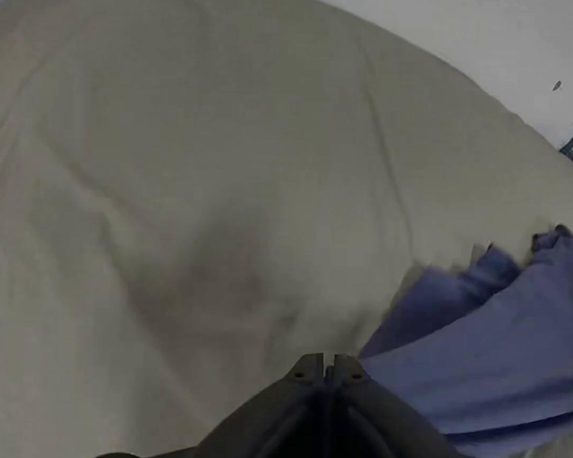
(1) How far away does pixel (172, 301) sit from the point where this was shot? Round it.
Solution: About 18 cm.
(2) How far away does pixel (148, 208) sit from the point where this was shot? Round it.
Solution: About 21 cm.
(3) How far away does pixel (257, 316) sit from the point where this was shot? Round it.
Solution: About 19 cm.
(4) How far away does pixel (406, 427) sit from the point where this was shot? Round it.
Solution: About 6 cm.
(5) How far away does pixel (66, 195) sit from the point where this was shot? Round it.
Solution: About 19 cm.
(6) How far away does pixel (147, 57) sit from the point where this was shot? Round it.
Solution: About 30 cm.
